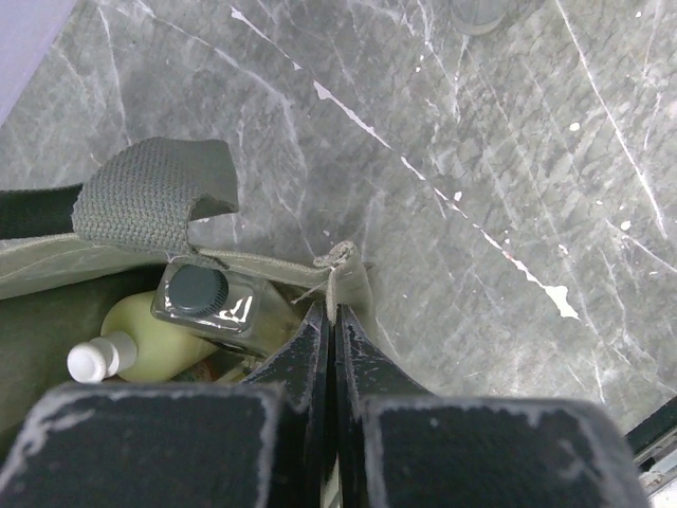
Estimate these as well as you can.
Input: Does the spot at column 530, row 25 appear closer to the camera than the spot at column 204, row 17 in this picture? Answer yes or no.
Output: yes
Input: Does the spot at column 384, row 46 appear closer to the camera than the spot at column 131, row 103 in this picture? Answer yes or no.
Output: yes
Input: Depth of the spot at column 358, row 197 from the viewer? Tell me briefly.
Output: Estimated at 402 mm.
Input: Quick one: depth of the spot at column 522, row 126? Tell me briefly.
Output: It's 363 mm away.
